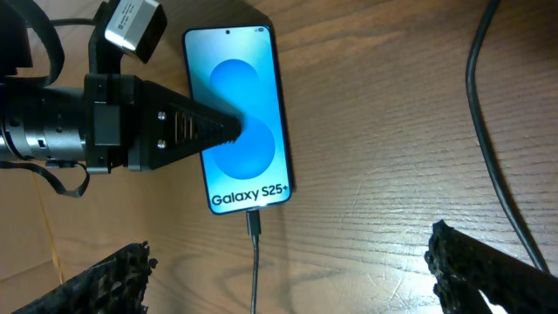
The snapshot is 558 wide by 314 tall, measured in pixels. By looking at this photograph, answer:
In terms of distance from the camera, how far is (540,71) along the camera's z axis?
0.509 feet

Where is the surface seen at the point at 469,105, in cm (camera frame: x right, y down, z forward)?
(12.1, -3.2, 17.6)

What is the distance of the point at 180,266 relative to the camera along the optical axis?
41.2 centimetres

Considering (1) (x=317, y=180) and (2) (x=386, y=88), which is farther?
(1) (x=317, y=180)

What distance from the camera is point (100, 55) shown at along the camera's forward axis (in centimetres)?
20.2

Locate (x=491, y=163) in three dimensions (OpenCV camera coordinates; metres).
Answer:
(0.134, 0.005, 0.174)

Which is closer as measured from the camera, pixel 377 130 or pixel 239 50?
pixel 377 130

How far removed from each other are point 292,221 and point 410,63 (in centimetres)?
17.0

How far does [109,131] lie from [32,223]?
0.870m

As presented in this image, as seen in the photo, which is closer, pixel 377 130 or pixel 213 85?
pixel 377 130

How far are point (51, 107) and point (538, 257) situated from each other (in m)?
0.326

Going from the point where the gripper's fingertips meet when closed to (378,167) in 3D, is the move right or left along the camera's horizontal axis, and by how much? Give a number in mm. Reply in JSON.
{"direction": "right", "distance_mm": 79}

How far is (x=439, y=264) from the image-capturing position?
8.4 centimetres

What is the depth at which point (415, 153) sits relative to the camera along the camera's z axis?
200 mm

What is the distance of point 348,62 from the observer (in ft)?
0.708

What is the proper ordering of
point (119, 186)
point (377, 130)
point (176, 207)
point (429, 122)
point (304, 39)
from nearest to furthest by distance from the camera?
point (429, 122)
point (377, 130)
point (304, 39)
point (176, 207)
point (119, 186)

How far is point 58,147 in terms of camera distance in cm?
19.5

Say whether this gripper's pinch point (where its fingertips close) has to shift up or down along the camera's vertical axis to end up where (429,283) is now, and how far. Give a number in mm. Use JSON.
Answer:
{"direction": "down", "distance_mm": 61}

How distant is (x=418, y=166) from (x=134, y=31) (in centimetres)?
22.5

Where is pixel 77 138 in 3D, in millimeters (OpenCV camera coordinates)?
(-138, -12, 195)

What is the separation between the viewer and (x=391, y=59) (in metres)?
0.198

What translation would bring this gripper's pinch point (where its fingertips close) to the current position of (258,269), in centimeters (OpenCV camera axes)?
(-2.0, 9.2, 22.2)

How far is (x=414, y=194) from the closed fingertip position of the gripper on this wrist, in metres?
0.150

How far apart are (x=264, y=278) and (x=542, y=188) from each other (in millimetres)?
254

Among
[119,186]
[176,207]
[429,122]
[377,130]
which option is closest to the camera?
[429,122]

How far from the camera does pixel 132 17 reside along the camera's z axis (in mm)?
200

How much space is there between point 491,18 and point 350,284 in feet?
0.729
